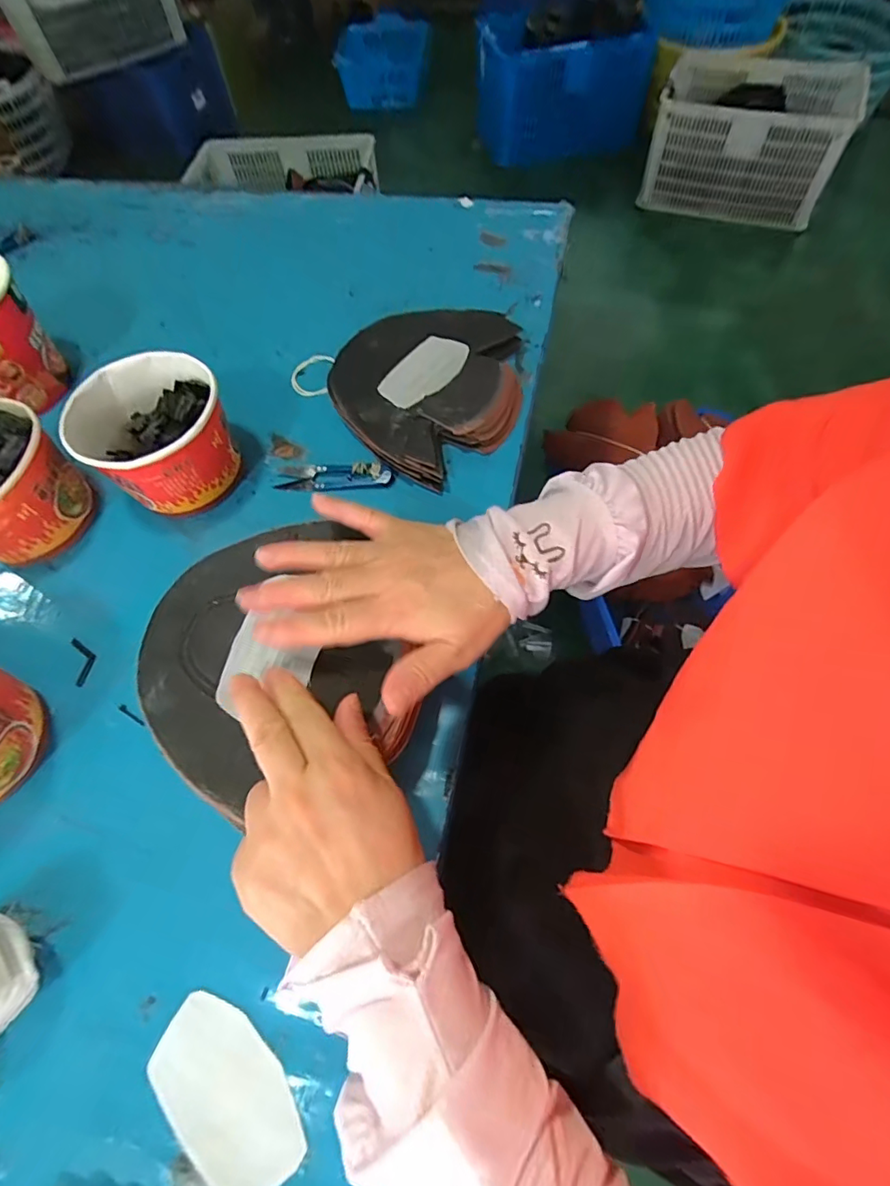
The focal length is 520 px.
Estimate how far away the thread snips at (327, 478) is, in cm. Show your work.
Opposite edges: (275, 484), (394, 477)
True size: about 10.8 cm
Size in the image = sqrt((394 - 275)^2 + (484 - 477)^2) = 119 px
Distance = focal length * true size / size in the image = 520 * 10.8 / 119 = 47.2 cm
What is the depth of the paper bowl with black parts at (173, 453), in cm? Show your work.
Opposite edges: (58, 434), (231, 434)
True size: about 14.8 cm
Size in the image = 231 - 58 = 173 px
Distance = focal length * true size / size in the image = 520 * 14.8 / 173 = 44.5 cm
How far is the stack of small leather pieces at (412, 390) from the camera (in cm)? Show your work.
Opposite edges: (329, 396), (523, 396)
True size: about 18.5 cm
Size in the image = 523 - 329 = 194 px
Distance = focal length * true size / size in the image = 520 * 18.5 / 194 = 49.6 cm
